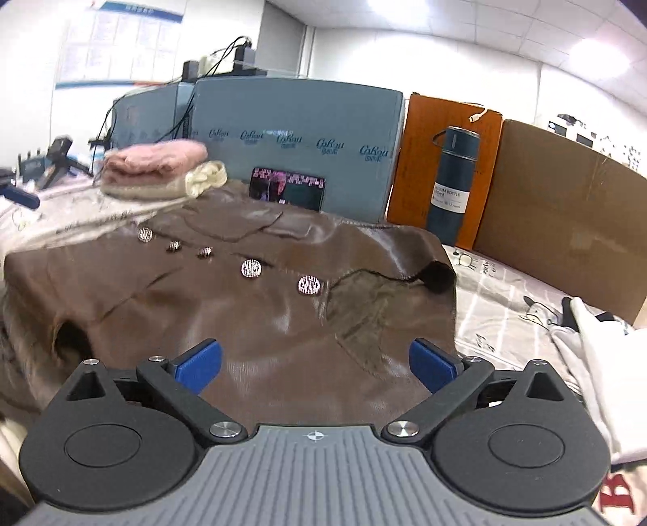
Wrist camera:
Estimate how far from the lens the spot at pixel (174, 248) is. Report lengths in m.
0.352 metres.

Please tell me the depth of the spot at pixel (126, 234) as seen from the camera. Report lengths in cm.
36.9 centimetres.

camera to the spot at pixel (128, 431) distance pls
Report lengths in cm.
4.8 centimetres.

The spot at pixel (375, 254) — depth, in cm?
38.7 centimetres.

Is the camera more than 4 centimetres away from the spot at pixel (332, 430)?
Yes.

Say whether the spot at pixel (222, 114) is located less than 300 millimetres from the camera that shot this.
No.

